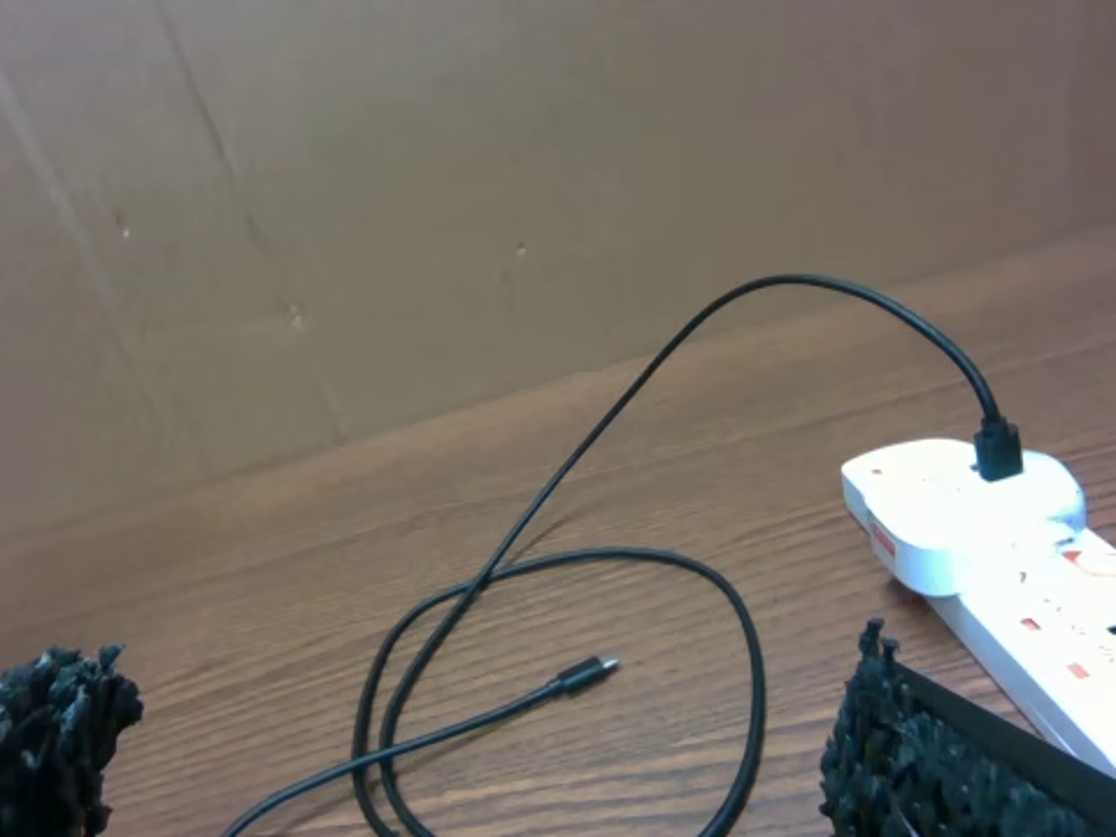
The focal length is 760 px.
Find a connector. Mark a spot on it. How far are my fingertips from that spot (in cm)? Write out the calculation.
Where the fingertips would meet: at (479, 692), depth ≈ 9.5 cm
Connector: at (996, 440), depth ≈ 27.6 cm
Ahead = object depth − fingertip depth = 27.6 − 9.5 = 18.1 cm
Right of the fingertips ≈ 19.0 cm
Down from the fingertips ≈ -2.5 cm
Distance = √(ahead² + right² + down²) = √(18.1² + 19.0² + (-2.5)²) = 26.4 cm
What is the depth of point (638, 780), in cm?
28.7
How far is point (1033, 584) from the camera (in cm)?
27.3
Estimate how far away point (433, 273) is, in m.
0.608
